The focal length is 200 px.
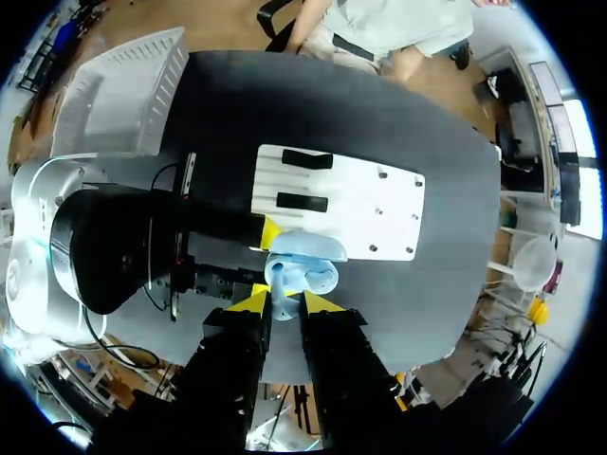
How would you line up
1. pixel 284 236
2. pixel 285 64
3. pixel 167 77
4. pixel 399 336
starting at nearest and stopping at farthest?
pixel 284 236
pixel 167 77
pixel 285 64
pixel 399 336

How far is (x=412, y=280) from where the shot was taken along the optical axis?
33.9 centimetres

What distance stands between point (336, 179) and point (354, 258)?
130 millimetres

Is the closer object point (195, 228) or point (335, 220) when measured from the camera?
point (195, 228)

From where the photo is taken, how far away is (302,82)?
0.922 feet

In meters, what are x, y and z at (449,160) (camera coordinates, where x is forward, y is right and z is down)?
(0.320, 0.335, -0.130)

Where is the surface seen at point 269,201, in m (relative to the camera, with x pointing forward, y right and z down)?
(0.291, -0.033, -0.029)

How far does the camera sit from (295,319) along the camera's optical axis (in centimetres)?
32.5

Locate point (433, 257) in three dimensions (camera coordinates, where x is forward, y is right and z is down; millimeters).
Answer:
(339, 295, 76)

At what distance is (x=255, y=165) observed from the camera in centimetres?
29.1

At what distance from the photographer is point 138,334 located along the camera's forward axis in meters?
0.30

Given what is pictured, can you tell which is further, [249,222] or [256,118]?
[256,118]

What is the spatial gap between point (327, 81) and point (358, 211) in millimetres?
232

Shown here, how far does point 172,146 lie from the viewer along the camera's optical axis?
27.4cm

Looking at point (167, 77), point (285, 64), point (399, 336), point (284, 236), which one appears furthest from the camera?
point (399, 336)

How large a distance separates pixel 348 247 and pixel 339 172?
0.12 m

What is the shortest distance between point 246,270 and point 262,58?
352 mm

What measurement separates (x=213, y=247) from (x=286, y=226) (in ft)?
0.40

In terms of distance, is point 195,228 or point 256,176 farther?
point 256,176

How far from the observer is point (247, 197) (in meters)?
0.29

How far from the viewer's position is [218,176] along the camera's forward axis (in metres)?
0.29

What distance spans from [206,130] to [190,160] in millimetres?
198

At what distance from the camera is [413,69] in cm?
43.9
